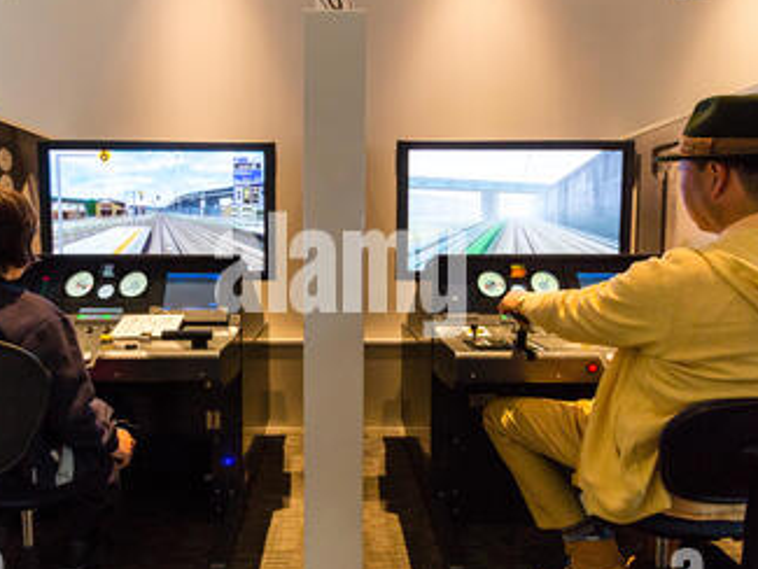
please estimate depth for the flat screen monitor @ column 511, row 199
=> 231.9 centimetres
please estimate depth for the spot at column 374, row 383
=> 275.5 centimetres
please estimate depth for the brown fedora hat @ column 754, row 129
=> 132.4 centimetres
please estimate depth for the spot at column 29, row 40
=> 259.0 centimetres
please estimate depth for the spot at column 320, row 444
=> 133.7 centimetres
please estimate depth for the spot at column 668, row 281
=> 127.8 centimetres
